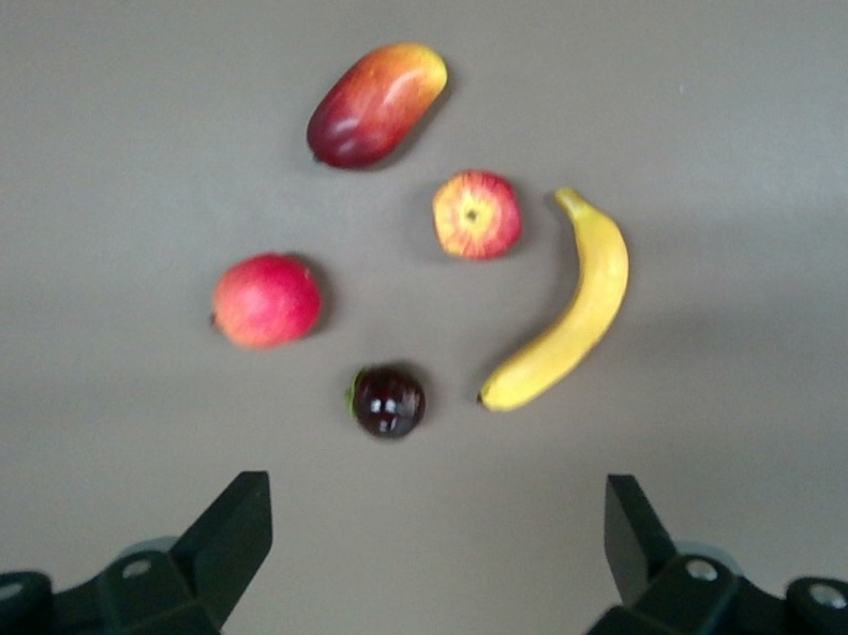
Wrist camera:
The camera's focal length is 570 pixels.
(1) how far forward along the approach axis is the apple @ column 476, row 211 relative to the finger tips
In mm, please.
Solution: 262 mm
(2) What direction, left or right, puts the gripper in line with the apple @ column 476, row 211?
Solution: Right
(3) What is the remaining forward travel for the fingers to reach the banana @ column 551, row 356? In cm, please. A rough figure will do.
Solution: 29 cm
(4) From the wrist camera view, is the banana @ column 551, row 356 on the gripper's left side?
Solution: No
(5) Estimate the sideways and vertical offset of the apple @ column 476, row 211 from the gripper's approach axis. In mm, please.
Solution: Right 12 mm, up 97 mm
